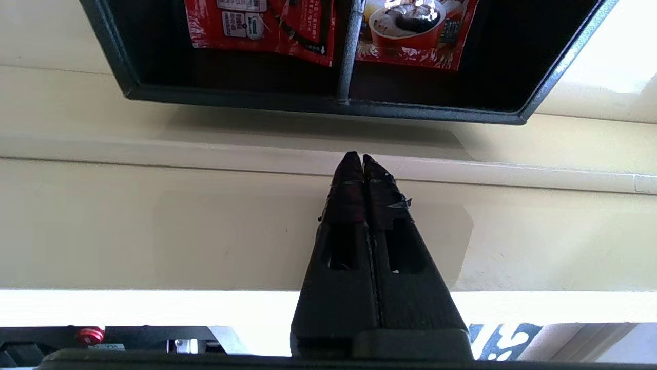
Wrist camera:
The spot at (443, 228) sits 162 millimetres from the camera.
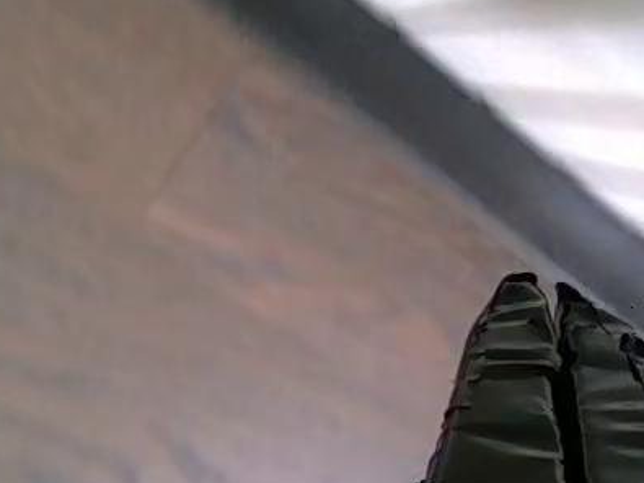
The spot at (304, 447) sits 523 millimetres from the camera.
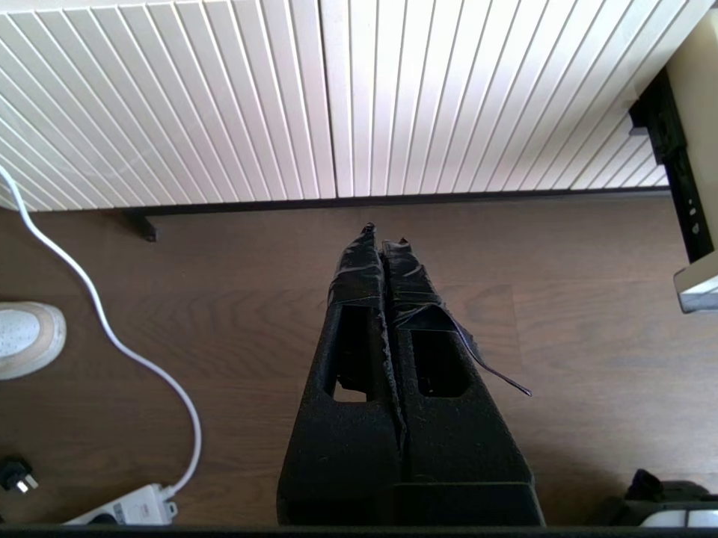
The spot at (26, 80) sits 422 millimetres from the camera.
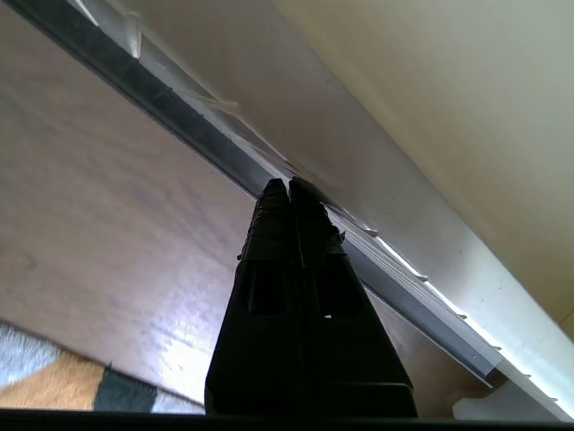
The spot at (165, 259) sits 525 millimetres from the camera.
